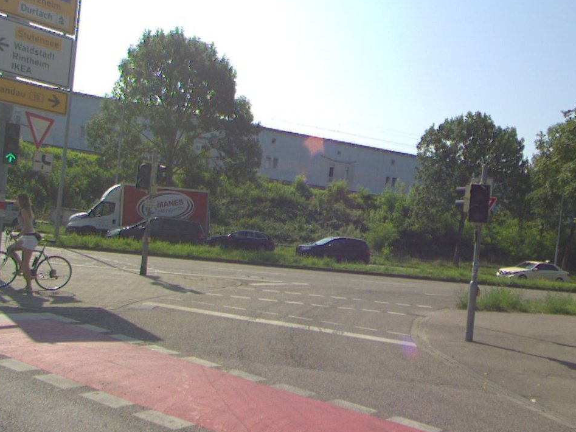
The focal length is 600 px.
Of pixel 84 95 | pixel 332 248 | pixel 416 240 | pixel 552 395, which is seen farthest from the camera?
pixel 84 95

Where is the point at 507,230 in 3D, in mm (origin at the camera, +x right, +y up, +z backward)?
(21487, -1370, -57204)

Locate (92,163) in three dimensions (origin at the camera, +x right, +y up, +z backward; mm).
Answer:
(-15654, 4002, -50405)

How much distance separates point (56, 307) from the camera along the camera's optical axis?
993 cm

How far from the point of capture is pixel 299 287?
19.7 m

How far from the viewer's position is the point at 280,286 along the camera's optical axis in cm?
1915

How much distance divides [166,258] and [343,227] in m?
28.7

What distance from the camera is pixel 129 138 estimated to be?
135 feet

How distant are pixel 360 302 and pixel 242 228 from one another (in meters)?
29.1

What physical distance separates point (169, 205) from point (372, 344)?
22.2 meters

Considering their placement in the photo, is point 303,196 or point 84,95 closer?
point 303,196

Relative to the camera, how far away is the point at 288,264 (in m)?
27.3

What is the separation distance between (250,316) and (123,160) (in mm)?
35829

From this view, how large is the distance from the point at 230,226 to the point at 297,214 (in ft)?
23.5

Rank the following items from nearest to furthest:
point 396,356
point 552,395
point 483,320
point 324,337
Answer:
point 552,395 < point 396,356 < point 324,337 < point 483,320

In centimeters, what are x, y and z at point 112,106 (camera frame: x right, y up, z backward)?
(-1195, 719, -4304)

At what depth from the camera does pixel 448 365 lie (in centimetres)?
896

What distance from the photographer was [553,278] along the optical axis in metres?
35.6

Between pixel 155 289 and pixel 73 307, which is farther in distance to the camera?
pixel 155 289

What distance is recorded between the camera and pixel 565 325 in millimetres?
16167

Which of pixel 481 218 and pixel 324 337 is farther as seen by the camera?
pixel 481 218

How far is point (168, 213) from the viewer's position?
3093cm

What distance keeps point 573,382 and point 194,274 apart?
44.9 ft
